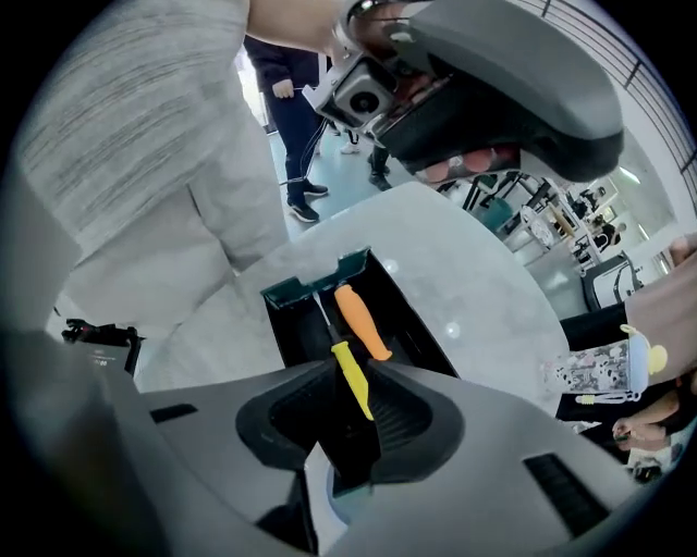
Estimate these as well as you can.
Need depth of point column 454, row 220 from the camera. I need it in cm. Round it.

33

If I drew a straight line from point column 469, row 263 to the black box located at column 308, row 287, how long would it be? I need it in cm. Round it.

31

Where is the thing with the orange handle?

It is in the dark open box, next to the yellow-handled tool.

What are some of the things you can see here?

A table, a dark open box, tools with orange and yellow handles, a bottle with a printed pattern, and several people.

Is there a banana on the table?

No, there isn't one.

